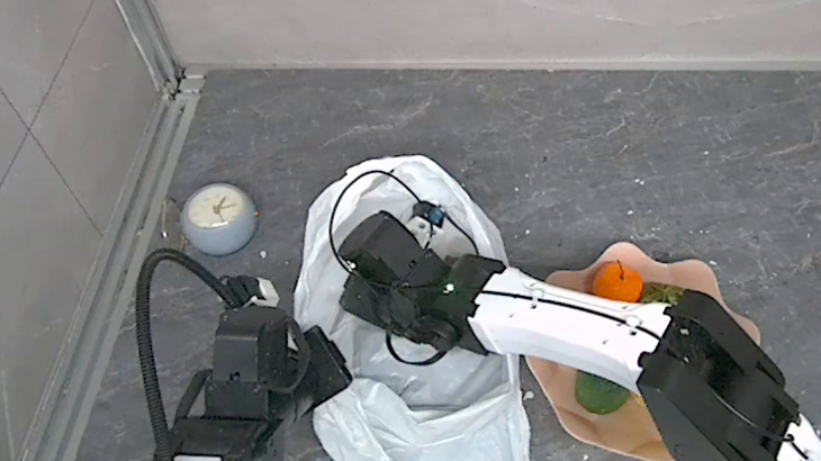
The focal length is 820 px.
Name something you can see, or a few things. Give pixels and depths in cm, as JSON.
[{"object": "small white round clock", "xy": [218, 218], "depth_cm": 100.9}]
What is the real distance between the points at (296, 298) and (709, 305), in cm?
44.5
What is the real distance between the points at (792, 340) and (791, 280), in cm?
8.2
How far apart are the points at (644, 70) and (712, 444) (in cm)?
72.5
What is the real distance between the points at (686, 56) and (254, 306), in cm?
78.2
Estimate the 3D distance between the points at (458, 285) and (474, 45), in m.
0.57
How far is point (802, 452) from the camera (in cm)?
62.8
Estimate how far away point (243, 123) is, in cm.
116.2
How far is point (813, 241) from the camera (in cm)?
104.5
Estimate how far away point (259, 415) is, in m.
0.67
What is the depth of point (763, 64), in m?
1.25
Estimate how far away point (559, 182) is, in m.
1.10
